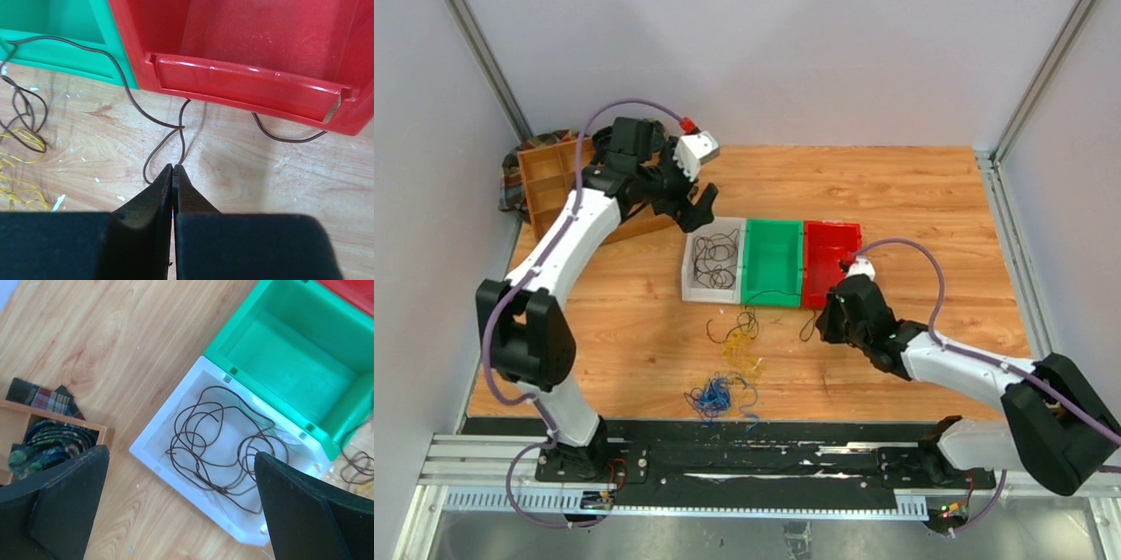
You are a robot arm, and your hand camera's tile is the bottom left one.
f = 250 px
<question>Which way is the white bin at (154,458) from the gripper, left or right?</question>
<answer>Left</answer>
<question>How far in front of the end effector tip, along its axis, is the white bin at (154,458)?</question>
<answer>5.2 cm</answer>
